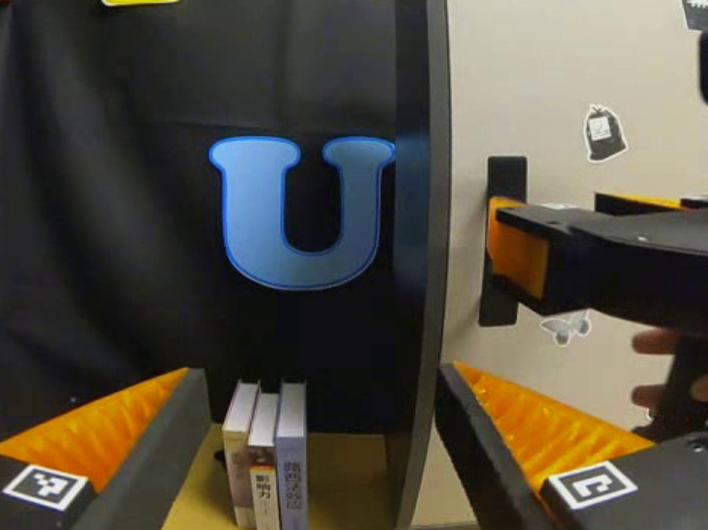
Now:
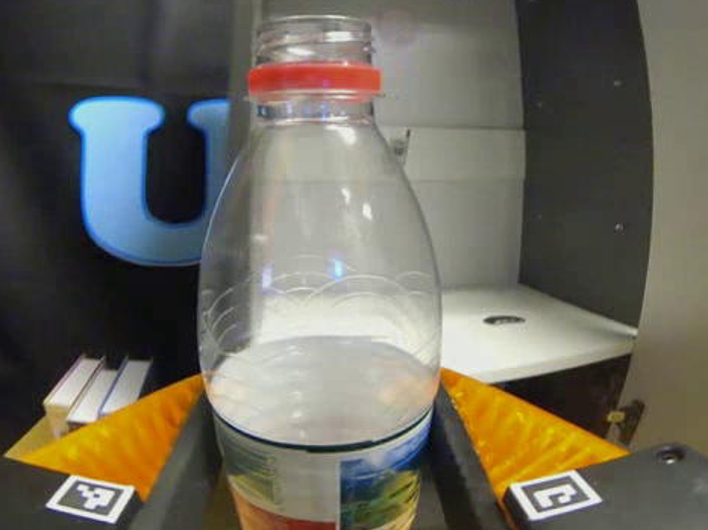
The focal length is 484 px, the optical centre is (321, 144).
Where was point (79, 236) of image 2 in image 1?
[223, 267]
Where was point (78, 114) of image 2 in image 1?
[217, 153]
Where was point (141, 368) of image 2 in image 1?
[298, 391]
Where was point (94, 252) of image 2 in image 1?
[239, 280]
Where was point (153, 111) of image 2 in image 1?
[290, 149]
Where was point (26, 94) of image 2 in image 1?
[163, 134]
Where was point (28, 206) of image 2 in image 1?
[172, 238]
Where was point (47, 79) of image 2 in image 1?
[184, 119]
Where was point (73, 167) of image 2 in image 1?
[215, 203]
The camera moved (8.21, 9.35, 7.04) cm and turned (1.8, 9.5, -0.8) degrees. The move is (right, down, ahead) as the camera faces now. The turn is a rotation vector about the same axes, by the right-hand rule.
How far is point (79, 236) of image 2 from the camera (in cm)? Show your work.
Same point in image 1: (223, 267)
Lens distortion: too large to triangulate
Depth ≈ 69.7 cm
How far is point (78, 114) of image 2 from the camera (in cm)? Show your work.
Same point in image 1: (217, 153)
Lens distortion: too large to triangulate
Depth ≈ 71.5 cm
